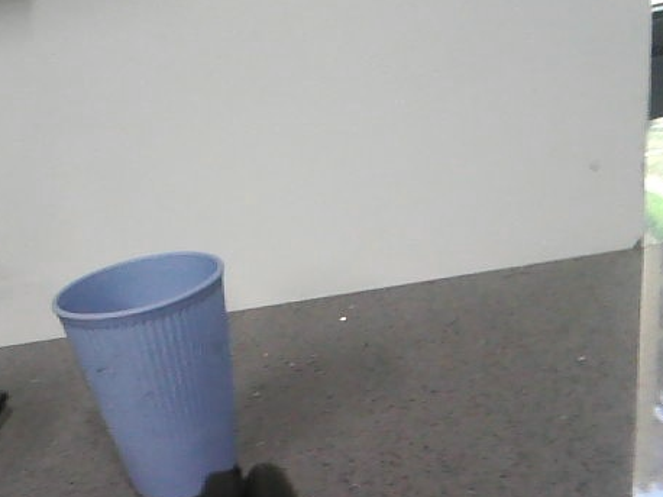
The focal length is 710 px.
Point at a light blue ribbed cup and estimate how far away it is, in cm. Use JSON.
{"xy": [144, 320], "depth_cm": 30.0}
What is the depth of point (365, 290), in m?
0.567
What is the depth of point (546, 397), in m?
0.378
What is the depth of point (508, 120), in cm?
51.0
